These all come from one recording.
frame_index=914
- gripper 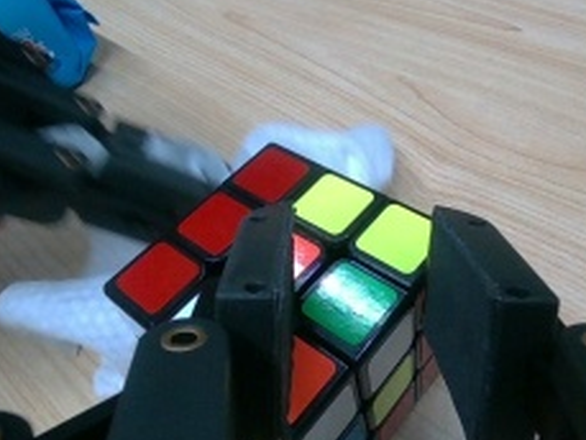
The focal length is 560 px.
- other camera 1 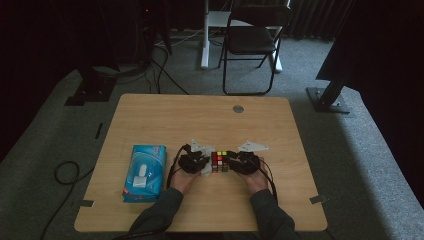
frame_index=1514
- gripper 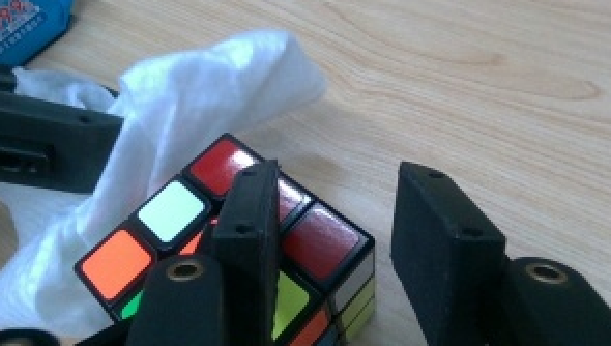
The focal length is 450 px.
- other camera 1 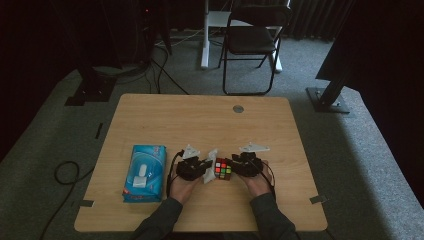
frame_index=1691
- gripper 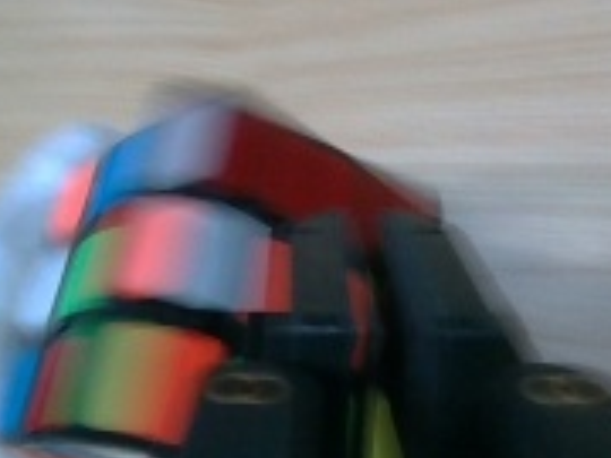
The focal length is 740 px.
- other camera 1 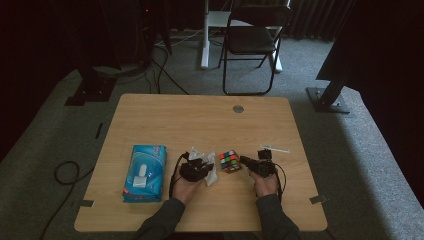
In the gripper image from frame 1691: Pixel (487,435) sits 71 mm from the camera.
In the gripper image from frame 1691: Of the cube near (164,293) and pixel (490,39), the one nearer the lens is the cube near (164,293).
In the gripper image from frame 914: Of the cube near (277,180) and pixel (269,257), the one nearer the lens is pixel (269,257).
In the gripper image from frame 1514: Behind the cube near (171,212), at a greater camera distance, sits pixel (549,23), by 118 mm.
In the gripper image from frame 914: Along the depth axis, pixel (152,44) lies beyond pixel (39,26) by 45 mm.
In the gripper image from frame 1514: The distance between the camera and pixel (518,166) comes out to 175 mm.
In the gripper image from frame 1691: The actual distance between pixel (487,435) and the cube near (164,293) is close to 42 mm.
